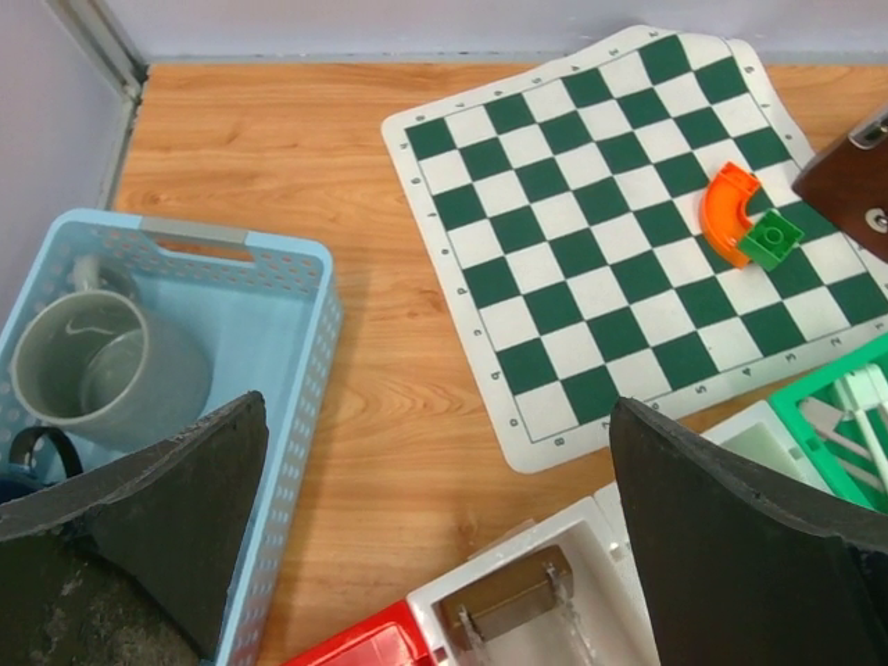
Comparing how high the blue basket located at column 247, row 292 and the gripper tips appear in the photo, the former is higher.
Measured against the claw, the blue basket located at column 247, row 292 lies left.
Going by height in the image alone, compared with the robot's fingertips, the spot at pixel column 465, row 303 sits higher.
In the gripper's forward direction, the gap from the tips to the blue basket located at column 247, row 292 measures 24.9 cm.
